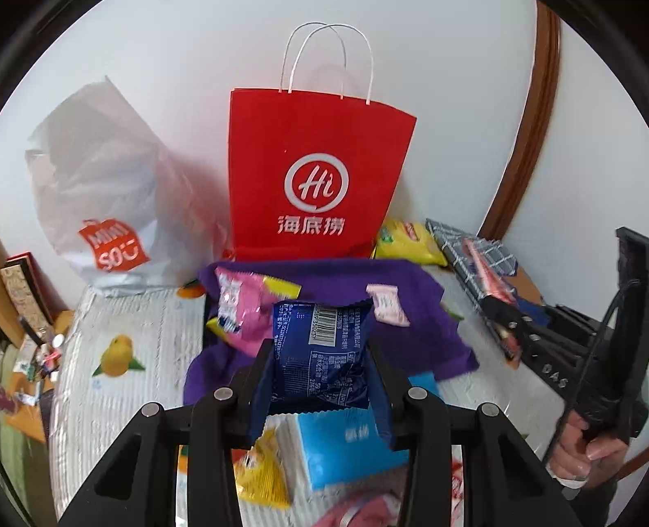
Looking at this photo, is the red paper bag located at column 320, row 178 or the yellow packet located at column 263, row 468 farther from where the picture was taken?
the red paper bag

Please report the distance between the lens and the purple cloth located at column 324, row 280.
390 millimeters

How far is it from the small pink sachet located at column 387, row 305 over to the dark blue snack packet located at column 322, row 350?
267 millimeters

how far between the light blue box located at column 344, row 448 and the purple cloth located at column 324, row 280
257 millimeters

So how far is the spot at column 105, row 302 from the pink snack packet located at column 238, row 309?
254 millimeters

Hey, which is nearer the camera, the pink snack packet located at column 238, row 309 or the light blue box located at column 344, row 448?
the light blue box

